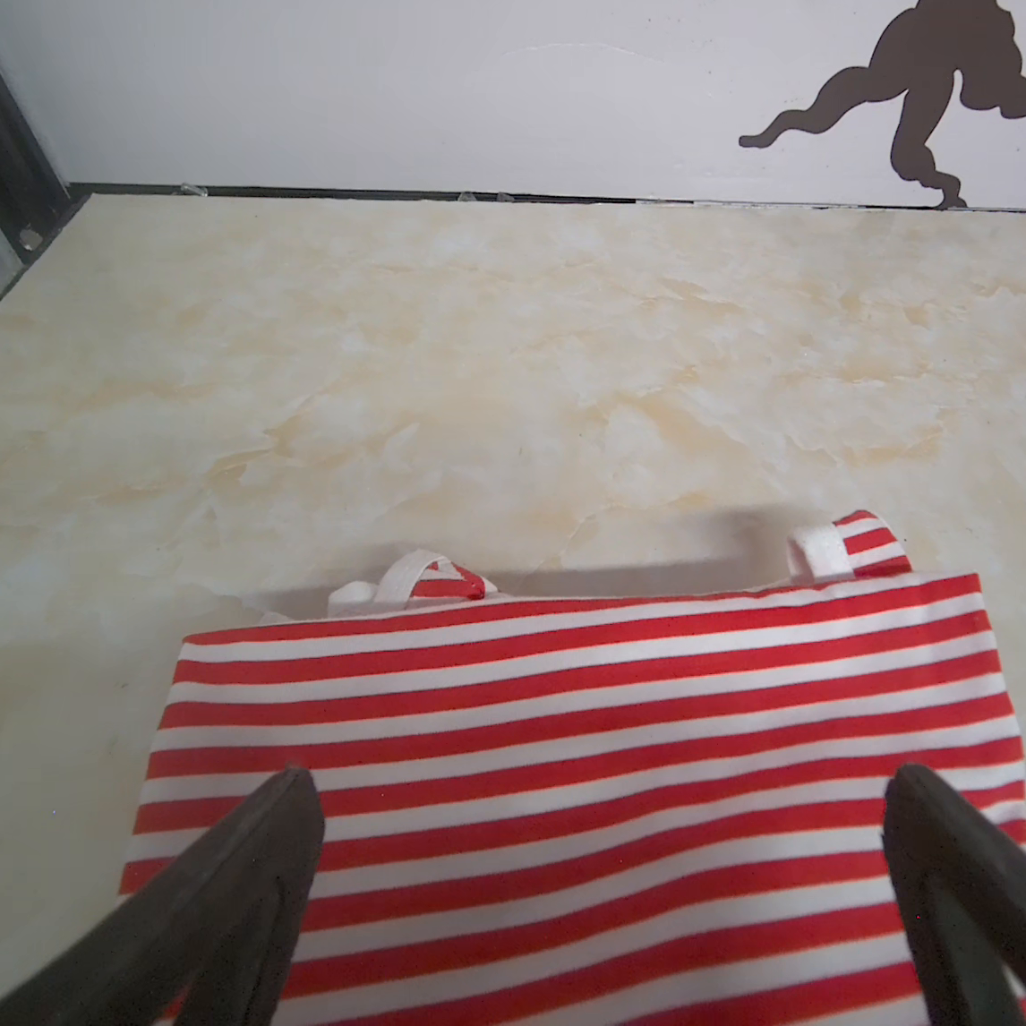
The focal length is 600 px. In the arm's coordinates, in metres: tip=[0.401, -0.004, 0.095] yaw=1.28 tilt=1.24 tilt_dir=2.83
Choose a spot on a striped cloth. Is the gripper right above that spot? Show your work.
Striped cloth: at (600, 777)
Spot straight below the gripper: (567, 906)
Gap right in the image ≈ 0.007 m
Gap up in the image ≈ 0.024 m
Image right, in the arm's axes = (cos(yaw), sin(yaw)) = (cos(1.28), sin(1.28)) = (0.287, 0.958)
Image up, in the arm's axes = (-sin(yaw), cos(yaw)) = (-0.958, 0.287)
Move = gap right * image right + gap up * image up = 0.007 * (0.287, 0.958) + 0.024 * (-0.958, 0.287) = (-0.021, 0.014) m
Target = tip + move = (0.401, -0.004) + (-0.021, 0.014) = (0.380, 0.010) m
Distance to move = sqrt((-0.021)^2 + 0.014^2) = 0.025 m
Lined up (within 0.02 m)? 0.025 >= 0.02, so no
